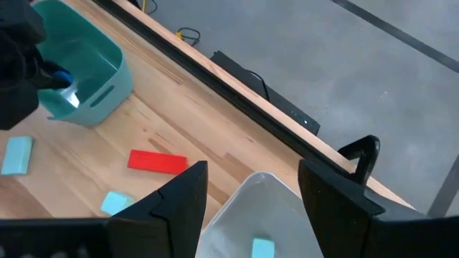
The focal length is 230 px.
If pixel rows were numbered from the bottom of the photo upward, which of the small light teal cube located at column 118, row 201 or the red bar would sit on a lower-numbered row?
the small light teal cube

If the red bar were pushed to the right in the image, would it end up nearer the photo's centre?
yes

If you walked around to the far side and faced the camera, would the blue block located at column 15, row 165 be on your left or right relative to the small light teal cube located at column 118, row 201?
right

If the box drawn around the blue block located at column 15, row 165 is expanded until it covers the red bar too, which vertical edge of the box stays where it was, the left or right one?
left

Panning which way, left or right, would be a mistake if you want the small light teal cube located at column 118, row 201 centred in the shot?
right

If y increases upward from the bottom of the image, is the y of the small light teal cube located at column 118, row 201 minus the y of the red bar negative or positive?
negative

